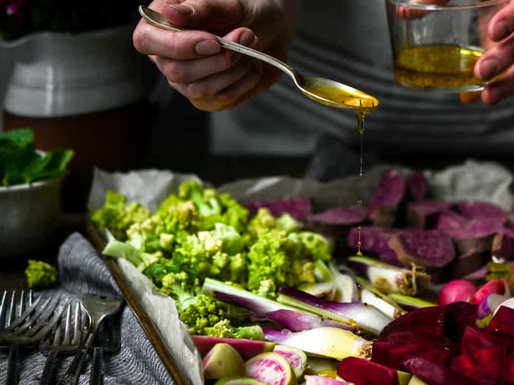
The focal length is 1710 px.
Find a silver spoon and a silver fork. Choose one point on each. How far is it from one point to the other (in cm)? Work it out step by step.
Silver spoon: at (298, 79), depth: about 120.4 cm
Silver fork: at (53, 350), depth: about 115.7 cm
Difference across the image: about 24.5 cm
Depth difference = 120.4 - 115.7 = 4.7 cm
Total distance = sqrt(difference across the image^2 + depth difference^2) = sqrt(24.5^2 + 4.7^2) = 24.9 cm
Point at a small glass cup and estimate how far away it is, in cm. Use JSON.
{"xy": [442, 29], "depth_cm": 124.3}
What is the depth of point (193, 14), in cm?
119.2
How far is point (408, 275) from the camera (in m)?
1.272
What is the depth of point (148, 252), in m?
1.264
